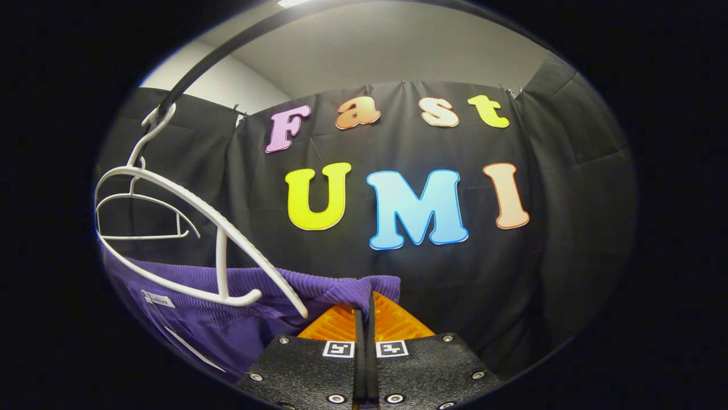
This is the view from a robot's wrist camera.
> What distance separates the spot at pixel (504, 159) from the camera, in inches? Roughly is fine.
approximately 22in
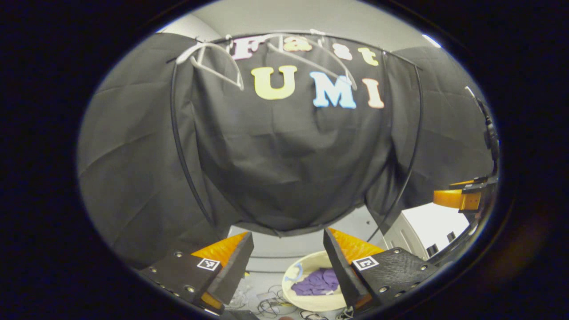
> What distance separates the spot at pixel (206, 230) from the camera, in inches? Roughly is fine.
approximately 36in
